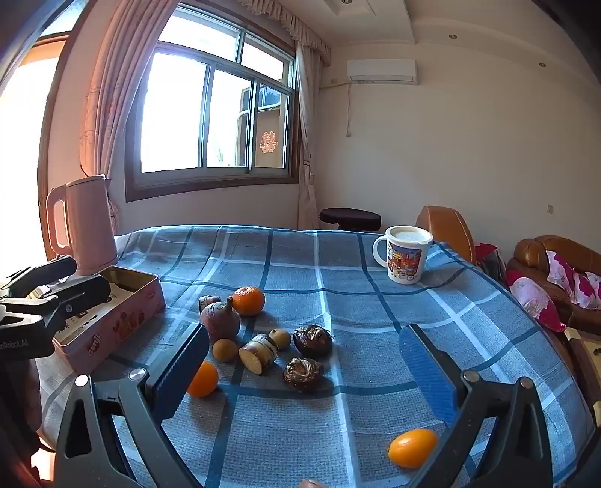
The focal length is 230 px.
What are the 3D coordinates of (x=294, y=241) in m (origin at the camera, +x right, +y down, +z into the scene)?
(-0.020, -0.039, 0.524)

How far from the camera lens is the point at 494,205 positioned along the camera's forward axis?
5.705 ft

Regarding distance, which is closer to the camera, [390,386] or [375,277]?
[390,386]

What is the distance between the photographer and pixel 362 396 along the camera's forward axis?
191mm

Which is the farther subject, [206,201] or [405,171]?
[405,171]

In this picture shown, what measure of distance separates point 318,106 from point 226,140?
4.590 feet

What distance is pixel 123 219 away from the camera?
3.212 feet

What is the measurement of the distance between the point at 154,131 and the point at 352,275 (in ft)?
4.76

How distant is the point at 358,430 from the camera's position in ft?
0.50

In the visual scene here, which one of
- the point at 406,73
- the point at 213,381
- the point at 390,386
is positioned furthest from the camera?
the point at 406,73

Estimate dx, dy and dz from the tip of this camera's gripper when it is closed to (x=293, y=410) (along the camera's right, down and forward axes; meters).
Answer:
(-0.010, 0.102, 0.049)

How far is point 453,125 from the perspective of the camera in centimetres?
171.2

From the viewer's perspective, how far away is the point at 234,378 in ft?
0.69

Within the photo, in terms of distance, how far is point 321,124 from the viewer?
2.42 m

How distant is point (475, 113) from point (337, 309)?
2644 mm

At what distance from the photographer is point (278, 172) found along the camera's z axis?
2236 millimetres

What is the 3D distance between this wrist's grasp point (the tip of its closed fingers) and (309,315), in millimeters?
203

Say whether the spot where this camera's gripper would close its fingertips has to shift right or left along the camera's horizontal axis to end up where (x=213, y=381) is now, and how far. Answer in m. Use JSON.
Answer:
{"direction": "left", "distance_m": 0.085}

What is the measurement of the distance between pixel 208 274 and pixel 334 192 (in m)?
2.40

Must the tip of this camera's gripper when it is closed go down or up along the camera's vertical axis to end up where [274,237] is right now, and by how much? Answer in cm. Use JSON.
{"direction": "up", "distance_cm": 8.5}

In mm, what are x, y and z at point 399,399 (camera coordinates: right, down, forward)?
(97, 142, 186)

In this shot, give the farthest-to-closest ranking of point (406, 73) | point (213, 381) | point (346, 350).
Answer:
point (406, 73)
point (346, 350)
point (213, 381)

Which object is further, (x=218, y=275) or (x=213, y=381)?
(x=218, y=275)

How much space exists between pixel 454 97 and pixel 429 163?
2.879 ft

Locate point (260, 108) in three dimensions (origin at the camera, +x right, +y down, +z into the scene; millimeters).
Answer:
(-406, -1451, 1861)

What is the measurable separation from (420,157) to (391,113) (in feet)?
1.88

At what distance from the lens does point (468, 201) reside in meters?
1.89
